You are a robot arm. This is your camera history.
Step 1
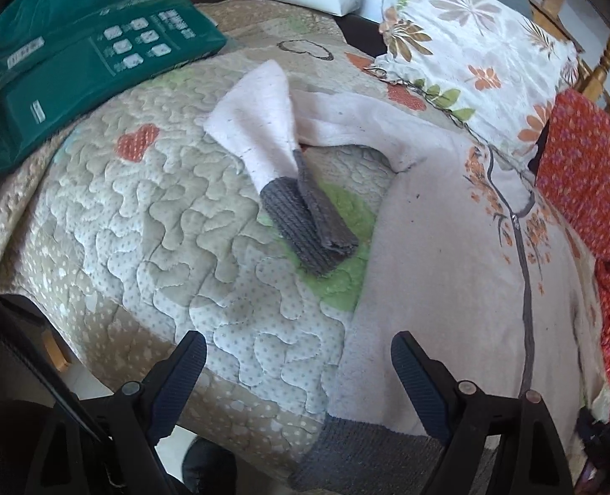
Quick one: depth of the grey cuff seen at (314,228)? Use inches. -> Close to 5.9 in.
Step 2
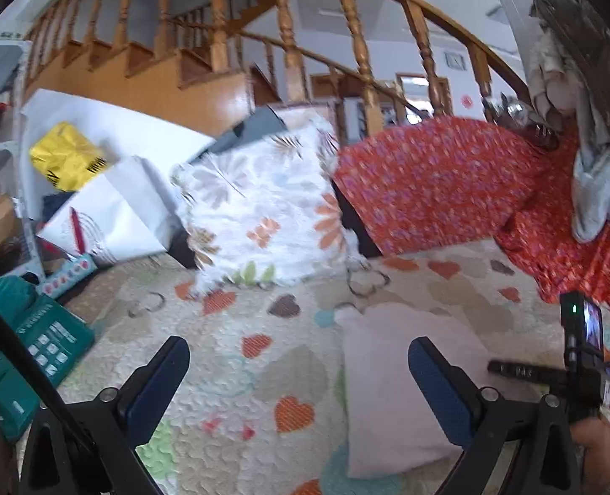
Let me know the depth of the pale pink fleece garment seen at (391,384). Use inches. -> 11.6 in.
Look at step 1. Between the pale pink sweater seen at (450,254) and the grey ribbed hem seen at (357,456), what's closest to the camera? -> The grey ribbed hem is closer to the camera.
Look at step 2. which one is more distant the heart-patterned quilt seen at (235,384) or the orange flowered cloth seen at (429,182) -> That's the orange flowered cloth.
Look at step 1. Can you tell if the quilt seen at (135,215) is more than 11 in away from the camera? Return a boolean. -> False
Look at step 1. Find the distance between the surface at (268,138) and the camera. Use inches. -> 6.8 in, roughly.
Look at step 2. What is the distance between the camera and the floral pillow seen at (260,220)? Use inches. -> That's 24.4 in.
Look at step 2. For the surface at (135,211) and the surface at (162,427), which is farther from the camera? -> The surface at (135,211) is further.
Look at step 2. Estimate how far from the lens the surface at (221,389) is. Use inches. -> Roughly 13.1 in.
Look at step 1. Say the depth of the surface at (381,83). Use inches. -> 15.1 in, roughly.
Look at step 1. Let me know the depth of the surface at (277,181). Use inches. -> About 6.3 in.
